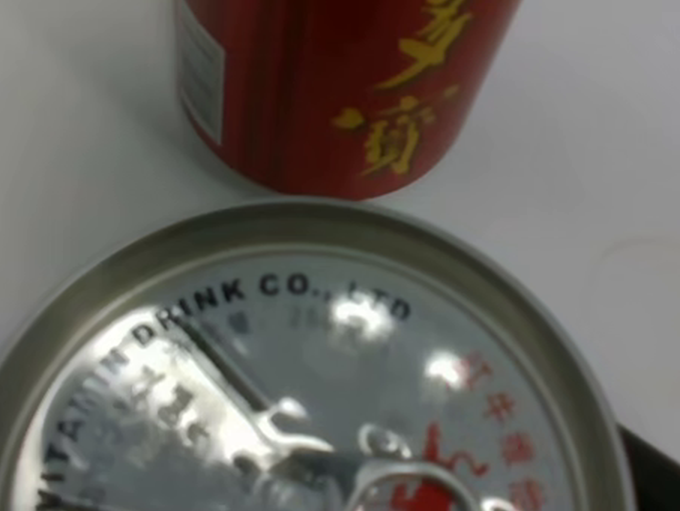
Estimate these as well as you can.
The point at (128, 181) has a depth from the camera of 188 mm.
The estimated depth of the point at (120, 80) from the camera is 200 mm.
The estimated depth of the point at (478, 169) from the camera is 207 mm.
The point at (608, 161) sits 214 mm from the camera.
